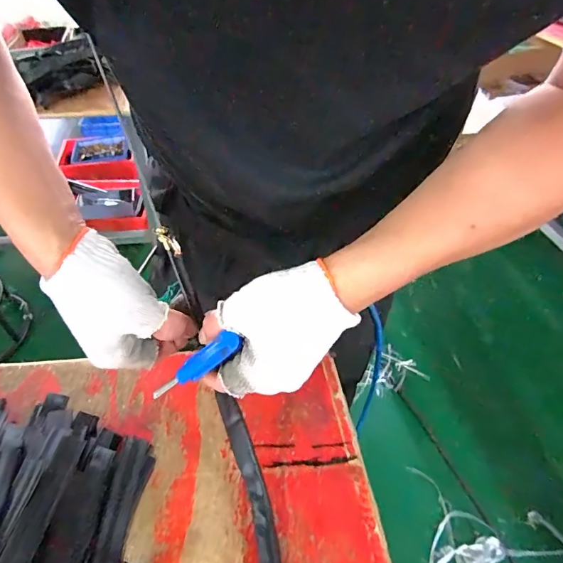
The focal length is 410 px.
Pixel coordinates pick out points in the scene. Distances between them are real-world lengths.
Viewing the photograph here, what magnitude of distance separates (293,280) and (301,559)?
10.25 inches

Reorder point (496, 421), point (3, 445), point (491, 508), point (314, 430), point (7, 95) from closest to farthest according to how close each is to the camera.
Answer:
point (7, 95)
point (3, 445)
point (314, 430)
point (491, 508)
point (496, 421)

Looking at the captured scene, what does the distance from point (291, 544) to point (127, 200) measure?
1551 mm

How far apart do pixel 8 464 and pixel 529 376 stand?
5.018 ft

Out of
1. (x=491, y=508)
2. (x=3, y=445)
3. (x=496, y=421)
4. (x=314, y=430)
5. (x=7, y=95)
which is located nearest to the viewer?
(x=7, y=95)

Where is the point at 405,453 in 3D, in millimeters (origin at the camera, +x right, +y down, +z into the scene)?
(330, 482, 1223)

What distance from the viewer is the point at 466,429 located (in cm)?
132.9

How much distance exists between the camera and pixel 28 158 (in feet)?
0.978

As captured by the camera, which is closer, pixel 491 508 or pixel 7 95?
pixel 7 95

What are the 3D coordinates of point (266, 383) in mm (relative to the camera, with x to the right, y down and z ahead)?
(-15, 77, 313)

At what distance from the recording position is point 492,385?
144.2 cm

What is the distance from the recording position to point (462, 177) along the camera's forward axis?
31.5 cm

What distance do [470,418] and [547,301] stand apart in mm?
551

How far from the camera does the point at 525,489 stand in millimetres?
1223

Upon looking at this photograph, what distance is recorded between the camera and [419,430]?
4.136 feet

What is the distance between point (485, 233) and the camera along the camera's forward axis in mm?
307

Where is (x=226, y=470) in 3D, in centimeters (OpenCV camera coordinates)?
(-6.2, 19.5, 42.1)

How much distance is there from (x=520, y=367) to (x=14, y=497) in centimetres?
152.4

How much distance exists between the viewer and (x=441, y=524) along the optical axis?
1.090 m

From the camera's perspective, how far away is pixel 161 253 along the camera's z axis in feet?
1.815

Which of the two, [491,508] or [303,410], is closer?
[303,410]

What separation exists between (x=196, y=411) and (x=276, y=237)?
0.222 m

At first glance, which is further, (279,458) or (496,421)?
(496,421)
